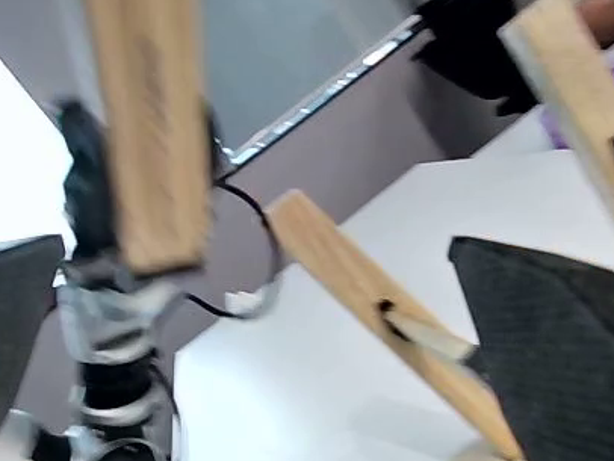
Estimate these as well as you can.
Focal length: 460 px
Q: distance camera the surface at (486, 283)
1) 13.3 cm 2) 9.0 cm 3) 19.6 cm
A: 2
